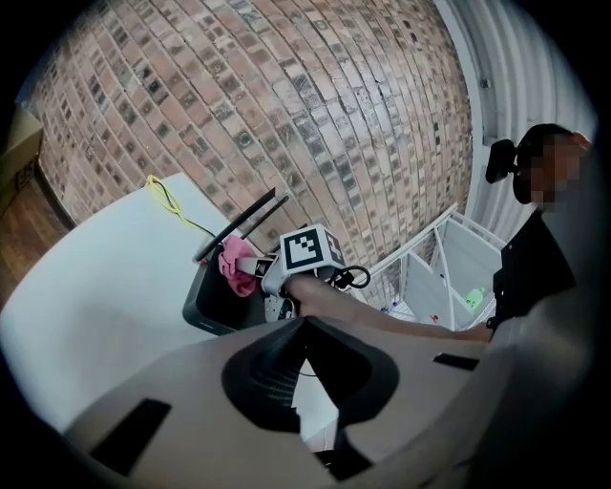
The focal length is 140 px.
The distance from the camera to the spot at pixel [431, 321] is 67.6 centimeters.
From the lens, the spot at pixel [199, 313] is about 17.0 centimeters away.
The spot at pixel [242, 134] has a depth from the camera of 35.7 centimeters.
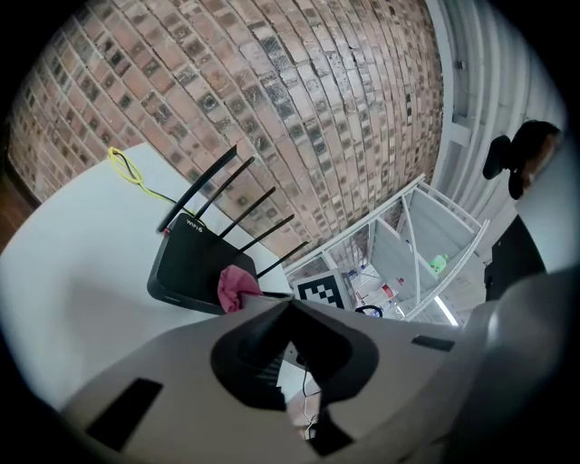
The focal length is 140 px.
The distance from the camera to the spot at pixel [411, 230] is 66.3 centimeters.
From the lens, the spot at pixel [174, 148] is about 31.0 centimeters away.
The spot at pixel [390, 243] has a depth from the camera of 86.0 centimeters.
